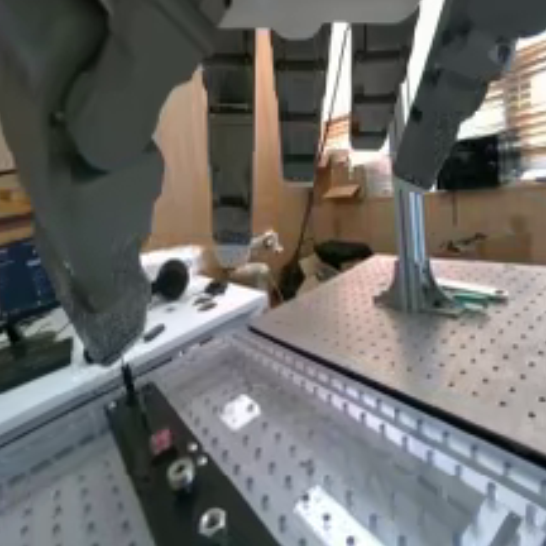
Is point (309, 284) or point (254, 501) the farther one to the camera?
point (309, 284)

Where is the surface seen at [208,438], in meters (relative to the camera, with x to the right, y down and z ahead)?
(-0.070, 0.135, 0.375)

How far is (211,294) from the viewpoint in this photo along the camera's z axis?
3.669ft

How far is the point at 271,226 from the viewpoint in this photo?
10.768 feet

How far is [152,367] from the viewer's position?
840 millimetres

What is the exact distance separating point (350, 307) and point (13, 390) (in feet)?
2.519

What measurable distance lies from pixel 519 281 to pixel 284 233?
285.9 cm

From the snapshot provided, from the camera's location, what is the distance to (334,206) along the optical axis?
332.6 centimetres

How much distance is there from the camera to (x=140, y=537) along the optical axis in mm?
283

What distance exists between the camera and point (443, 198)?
2.448 metres

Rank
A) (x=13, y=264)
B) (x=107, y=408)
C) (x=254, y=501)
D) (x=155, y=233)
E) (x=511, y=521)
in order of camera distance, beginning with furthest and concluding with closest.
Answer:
(x=155, y=233)
(x=13, y=264)
(x=107, y=408)
(x=254, y=501)
(x=511, y=521)

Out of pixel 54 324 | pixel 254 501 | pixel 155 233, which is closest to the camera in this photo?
pixel 254 501

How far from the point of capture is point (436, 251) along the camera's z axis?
255.3 cm

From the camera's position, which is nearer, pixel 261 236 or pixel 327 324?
pixel 327 324

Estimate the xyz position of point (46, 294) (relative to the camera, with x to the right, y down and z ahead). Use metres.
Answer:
(-0.654, 0.047, 1.000)

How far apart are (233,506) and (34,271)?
975 mm

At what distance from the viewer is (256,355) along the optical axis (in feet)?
1.728

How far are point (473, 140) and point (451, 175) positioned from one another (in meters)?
0.215

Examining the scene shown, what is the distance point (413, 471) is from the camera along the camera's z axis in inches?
10.98

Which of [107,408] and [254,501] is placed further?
[107,408]

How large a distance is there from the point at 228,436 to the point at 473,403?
0.248 metres

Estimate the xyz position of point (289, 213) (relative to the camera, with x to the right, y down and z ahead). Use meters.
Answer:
(0.162, -0.439, 3.402)

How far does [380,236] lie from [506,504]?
287.7 centimetres
